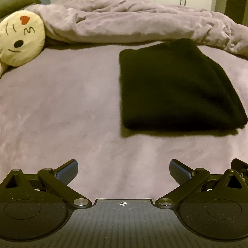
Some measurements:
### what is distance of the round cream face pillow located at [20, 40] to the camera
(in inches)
17.2 inches.

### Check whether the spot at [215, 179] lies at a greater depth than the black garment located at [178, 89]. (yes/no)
No.

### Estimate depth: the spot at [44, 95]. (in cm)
36.1 centimeters.

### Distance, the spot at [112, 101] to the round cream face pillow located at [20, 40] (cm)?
55.5 centimeters.

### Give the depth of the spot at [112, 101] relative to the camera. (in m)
0.330 meters.

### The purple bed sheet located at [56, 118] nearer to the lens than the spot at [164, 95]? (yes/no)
No.

